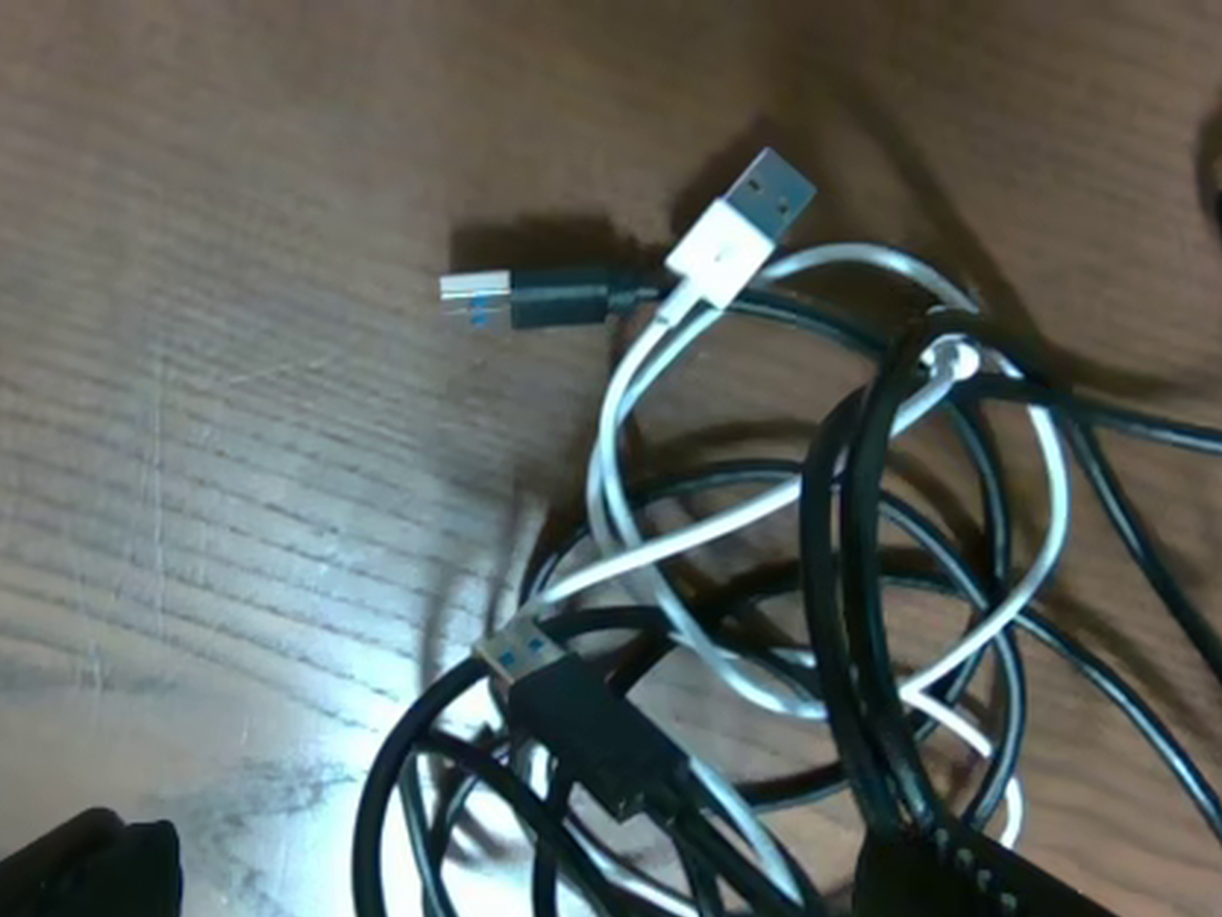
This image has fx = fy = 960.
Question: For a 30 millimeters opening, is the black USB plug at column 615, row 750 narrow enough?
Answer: Yes

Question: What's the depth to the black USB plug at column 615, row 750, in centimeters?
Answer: About 14.5 centimeters.

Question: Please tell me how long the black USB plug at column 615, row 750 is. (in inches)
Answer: Around 1.5 inches long.

